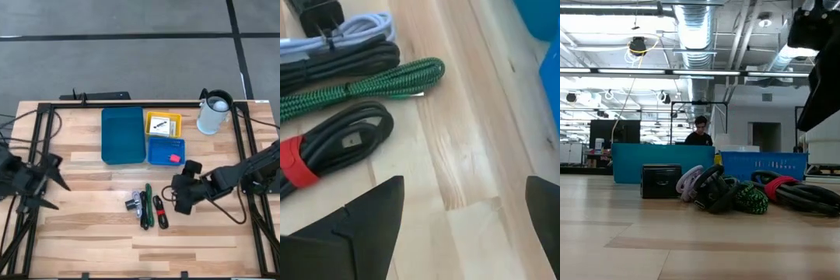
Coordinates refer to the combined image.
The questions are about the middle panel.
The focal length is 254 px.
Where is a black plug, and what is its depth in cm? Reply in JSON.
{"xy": [318, 16], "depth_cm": 18.2}
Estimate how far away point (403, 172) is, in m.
0.189
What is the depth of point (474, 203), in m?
0.192
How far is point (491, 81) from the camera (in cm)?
22.1
